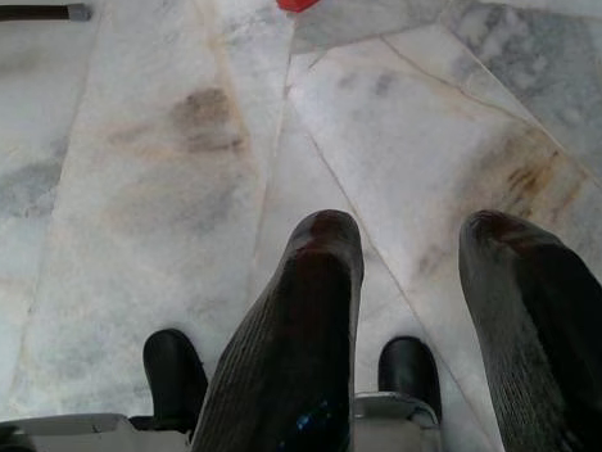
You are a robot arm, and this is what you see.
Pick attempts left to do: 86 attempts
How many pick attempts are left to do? There are 86 attempts left to do.
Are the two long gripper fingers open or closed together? The two long fingers are open, with a gap between them.
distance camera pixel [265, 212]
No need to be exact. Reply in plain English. From the lens, pixel [265, 212] is about 69 centimeters away.
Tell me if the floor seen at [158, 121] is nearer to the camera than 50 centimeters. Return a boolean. false
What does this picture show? Dark gripper fingers reach out over a pale, stained stone floor, with a bit of something red at the top edge.
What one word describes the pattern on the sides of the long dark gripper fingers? Ridged
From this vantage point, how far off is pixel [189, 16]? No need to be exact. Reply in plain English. The camera sees pixel [189, 16] at a depth of 74 centimeters.
